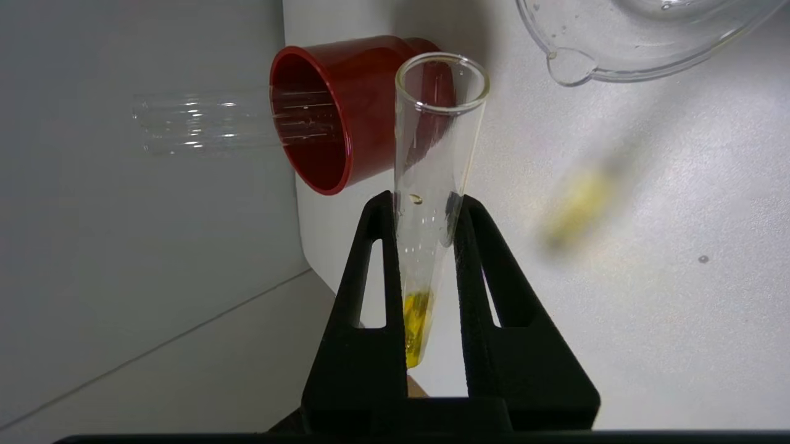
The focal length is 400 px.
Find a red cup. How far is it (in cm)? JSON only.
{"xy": [347, 68], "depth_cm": 19.9}
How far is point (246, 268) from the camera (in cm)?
52.7
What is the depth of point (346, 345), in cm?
7.9
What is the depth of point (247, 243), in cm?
50.7
